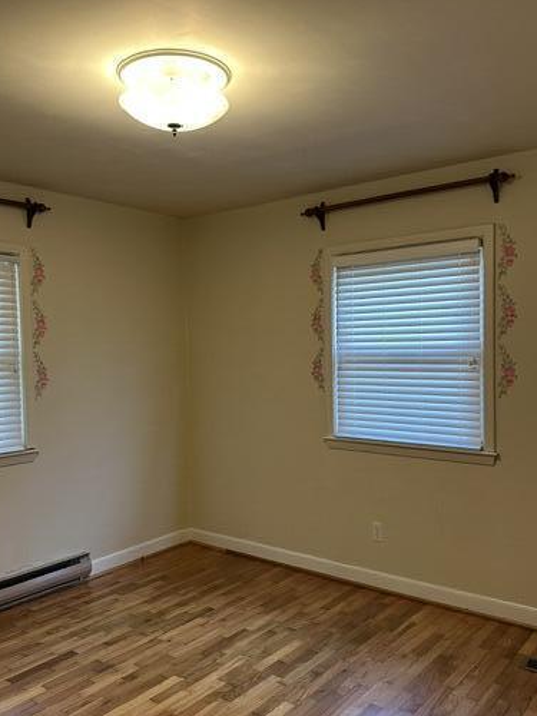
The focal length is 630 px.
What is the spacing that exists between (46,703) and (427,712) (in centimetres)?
158

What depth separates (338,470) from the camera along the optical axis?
4.05 metres

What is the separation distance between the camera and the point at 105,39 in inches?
77.2

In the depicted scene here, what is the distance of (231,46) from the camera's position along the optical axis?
6.72ft

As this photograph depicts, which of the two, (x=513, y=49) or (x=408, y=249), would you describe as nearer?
(x=513, y=49)

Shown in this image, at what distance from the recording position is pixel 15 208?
3.69 meters

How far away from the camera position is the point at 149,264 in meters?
4.57

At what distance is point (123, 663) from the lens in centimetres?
295

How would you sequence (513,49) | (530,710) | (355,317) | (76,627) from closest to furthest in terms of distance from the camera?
(513,49) → (530,710) → (76,627) → (355,317)

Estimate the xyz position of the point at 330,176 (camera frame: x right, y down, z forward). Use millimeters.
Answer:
(354, -1049, 3723)

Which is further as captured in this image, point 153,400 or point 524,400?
point 153,400

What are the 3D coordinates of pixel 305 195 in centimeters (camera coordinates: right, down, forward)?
(24, -105, 415)

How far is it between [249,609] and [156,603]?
561 mm

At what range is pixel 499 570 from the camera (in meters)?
3.44

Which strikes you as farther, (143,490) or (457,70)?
(143,490)

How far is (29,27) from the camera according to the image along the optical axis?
189 cm

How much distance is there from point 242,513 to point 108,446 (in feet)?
3.59

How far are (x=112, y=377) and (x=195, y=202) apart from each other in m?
1.31

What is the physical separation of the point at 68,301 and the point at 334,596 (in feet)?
8.08

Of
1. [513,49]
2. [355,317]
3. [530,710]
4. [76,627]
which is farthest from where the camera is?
[355,317]

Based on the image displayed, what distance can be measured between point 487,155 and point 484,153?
1.5 inches

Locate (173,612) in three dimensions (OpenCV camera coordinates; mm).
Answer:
(-541, 1455, 3561)

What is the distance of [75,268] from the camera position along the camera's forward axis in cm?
403
